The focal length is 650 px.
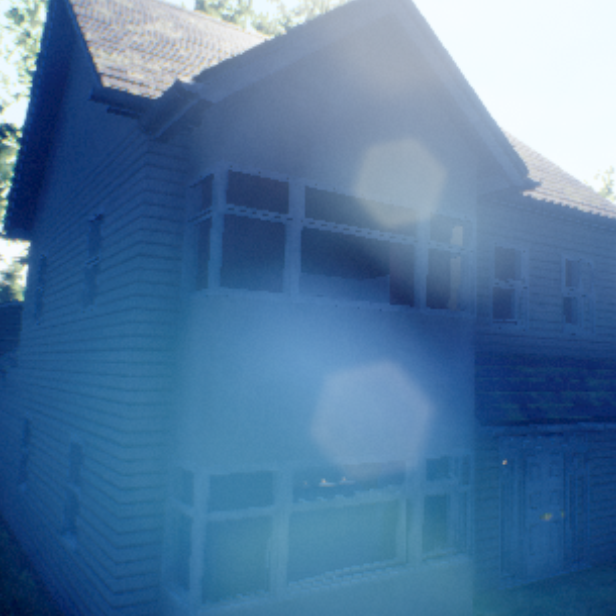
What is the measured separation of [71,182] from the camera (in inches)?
513

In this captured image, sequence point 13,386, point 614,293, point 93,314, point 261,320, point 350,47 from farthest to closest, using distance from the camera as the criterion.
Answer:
point 13,386 > point 614,293 > point 93,314 > point 350,47 > point 261,320

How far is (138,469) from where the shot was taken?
823 cm

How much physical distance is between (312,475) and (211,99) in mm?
15542

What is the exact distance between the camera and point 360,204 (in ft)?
39.3

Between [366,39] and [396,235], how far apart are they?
2778 mm

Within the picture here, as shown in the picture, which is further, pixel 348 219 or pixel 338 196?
pixel 348 219

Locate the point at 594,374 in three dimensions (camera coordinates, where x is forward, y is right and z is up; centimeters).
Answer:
(1207, 562, -129)

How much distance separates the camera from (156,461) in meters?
8.33

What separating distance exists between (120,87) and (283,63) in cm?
208

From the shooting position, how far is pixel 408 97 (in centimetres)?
920

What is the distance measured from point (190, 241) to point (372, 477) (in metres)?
11.0

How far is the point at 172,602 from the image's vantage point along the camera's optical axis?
7866 mm

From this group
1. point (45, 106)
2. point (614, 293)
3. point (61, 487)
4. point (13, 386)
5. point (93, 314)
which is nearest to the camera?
point (93, 314)

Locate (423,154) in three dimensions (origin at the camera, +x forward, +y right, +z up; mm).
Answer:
(9262, 1714, 2269)

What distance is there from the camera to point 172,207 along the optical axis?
861 centimetres

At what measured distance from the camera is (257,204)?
27.3ft

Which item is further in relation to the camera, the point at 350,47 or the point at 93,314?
the point at 93,314

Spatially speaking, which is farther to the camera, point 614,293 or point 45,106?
point 45,106

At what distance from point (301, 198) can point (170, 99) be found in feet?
6.40

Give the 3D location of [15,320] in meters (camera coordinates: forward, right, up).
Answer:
(34.69, -14.47, -0.50)

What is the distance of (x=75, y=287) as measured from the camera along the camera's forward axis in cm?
1170

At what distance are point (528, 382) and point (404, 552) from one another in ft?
12.0
